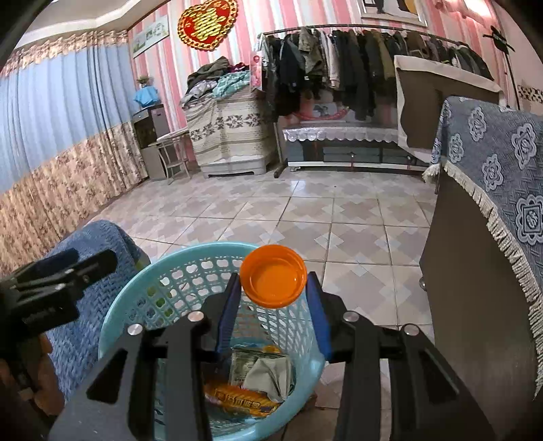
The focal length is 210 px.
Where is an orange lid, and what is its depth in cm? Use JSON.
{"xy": [272, 273], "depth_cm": 12.4}
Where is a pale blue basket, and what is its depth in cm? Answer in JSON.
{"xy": [172, 287], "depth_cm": 26.6}
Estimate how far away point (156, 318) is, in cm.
24.4
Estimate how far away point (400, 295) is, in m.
0.663
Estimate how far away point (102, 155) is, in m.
1.922
